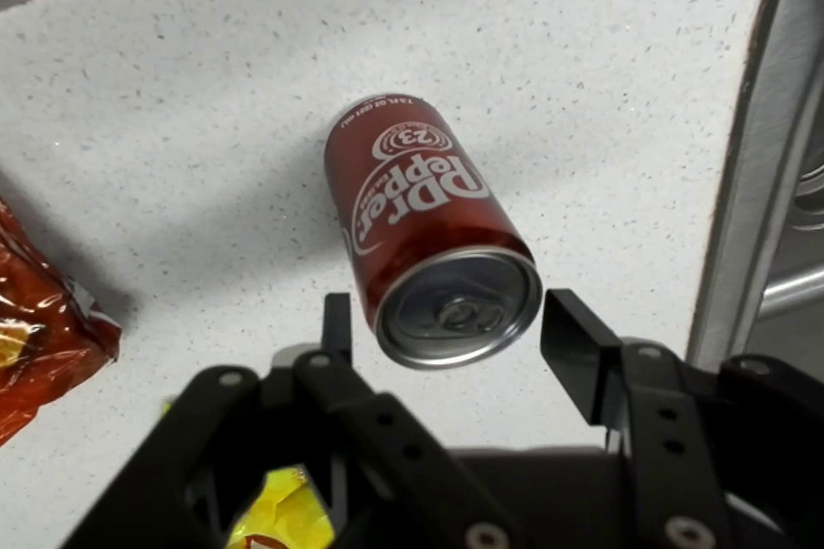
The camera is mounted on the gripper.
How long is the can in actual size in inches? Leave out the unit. 4.3
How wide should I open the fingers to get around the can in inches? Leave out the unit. 2.0
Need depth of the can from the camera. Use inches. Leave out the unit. 6.6
